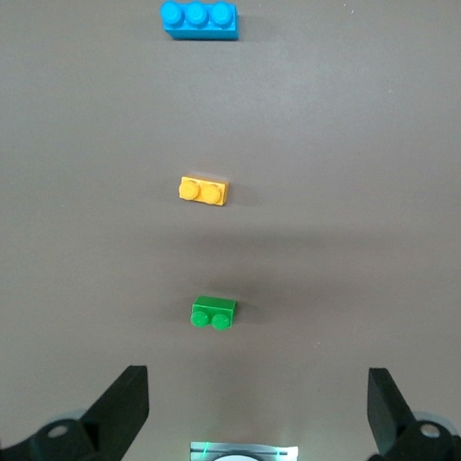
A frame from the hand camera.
Pulling a blind down over this picture from the top, which disappears first: the yellow block @ <198, 189> or the green two-stud brick @ <215, 311>?
The yellow block
If the wrist camera were remounted upside down, on which side of the gripper would the yellow block @ <198, 189> show up in its photos, right or left?
Right
